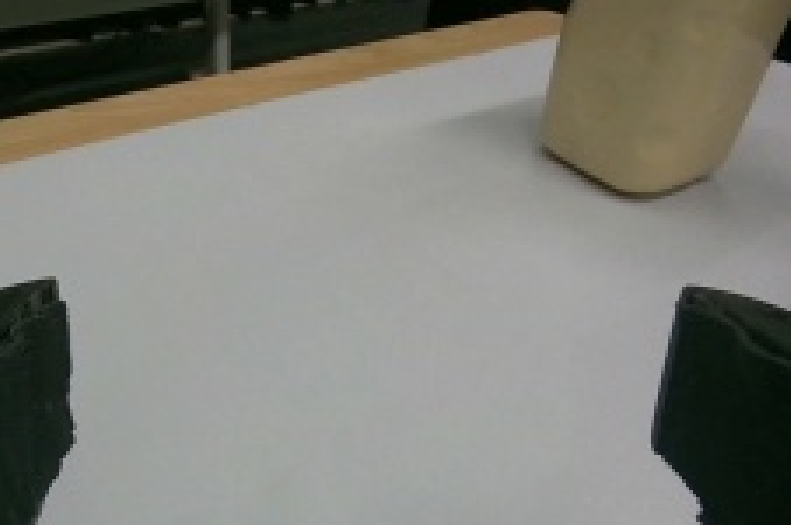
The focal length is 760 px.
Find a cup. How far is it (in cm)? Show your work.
Location: (673, 29)
Endpoints: (560, 37), (753, 90)
Size in the image = √((753 − 560)² + (90 − 37)²) = 200 px
Actual size ≈ 9.7 cm
Distance = focal length × actual size ÷ size in the image = 760 × 9.7 ÷ 200 = 36.9 cm
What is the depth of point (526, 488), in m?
0.245
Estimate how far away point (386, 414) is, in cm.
26.8
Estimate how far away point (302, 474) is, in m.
0.245
